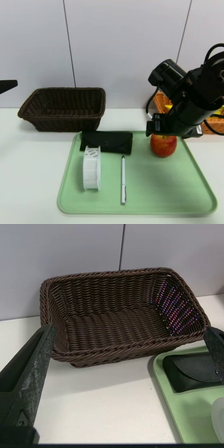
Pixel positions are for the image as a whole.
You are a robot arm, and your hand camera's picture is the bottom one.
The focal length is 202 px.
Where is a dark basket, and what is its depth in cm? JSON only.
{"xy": [120, 354], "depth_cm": 33.9}
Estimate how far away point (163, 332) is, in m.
0.462
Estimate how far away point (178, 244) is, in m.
0.420
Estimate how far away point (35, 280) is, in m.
0.407
